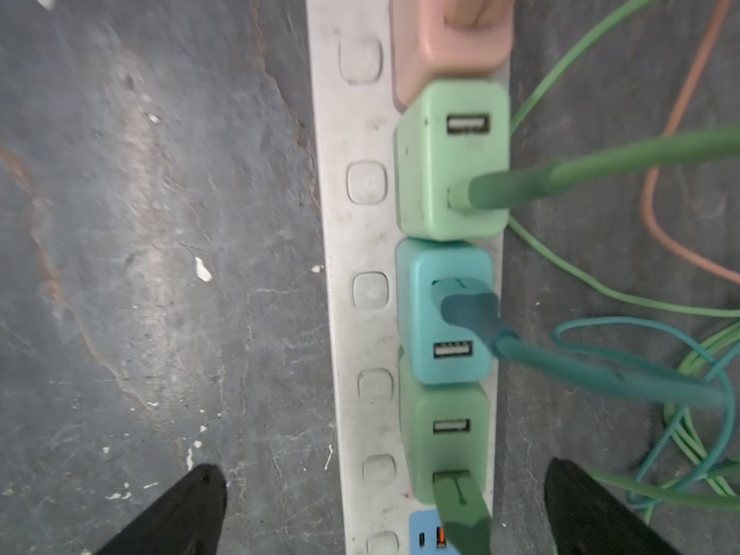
The correct sideways move for the gripper to line up with the power strip @ (334, 215) is to the left.
the depth move for the power strip @ (334, 215) to reach the pink charger @ (424, 66), relative to the camera, is closer
Compared with the pink charger @ (424, 66), the jaws are further to the left in the image.
Toward the pink charger @ (424, 66), the power strip @ (334, 215) must move in the image in this vertical direction: up.
